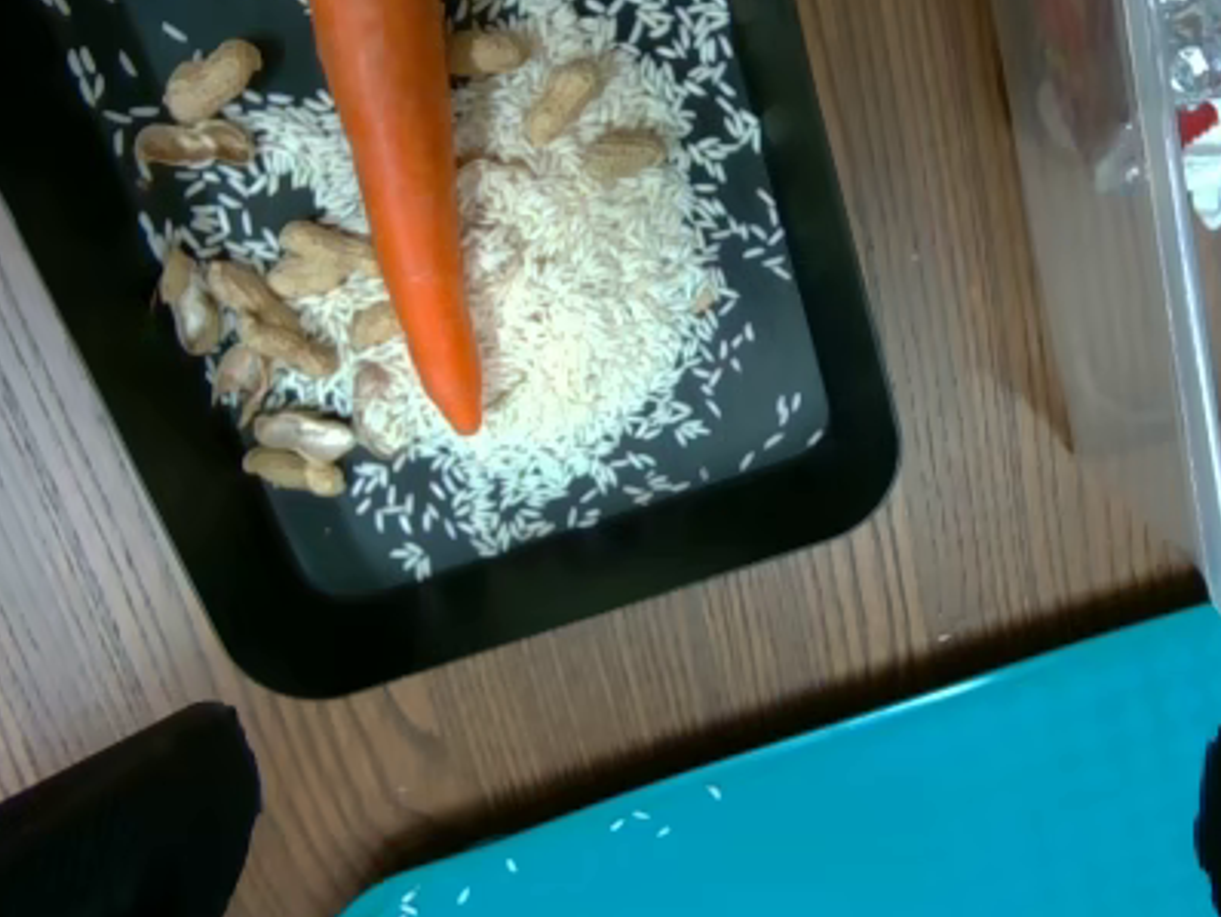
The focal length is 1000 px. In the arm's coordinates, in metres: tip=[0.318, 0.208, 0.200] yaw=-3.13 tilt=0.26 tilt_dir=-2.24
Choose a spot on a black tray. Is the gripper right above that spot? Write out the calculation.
Black tray: pixel (329, 624)
Going straight down, the gripper lands at: (612, 349)
Offset right in the image ≈ -0.085 m
Offset up in the image ≈ -0.081 m
Image right, in the arm's axes = (cos(yaw), sin(yaw)) = (cos(-3.13), sin(-3.13)) = (-1.000, -0.012)
Image up, in the arm's axes = (-sin(yaw), cos(yaw)) = (0.012, -1.000)
Move = offset right × image right + offset up × image up = -0.085 × (-1.000, -0.012) + (-0.081) × (0.012, -1.000) = (0.084, 0.082) m
Target = tip + move = (0.318, 0.208) + (0.084, 0.082) = (0.402, 0.290) m
Length of the move = √(0.084² + 0.082²) = 0.117 m
Lined up (within 0.02 m)? 0.117 ≥ 0.02, so no
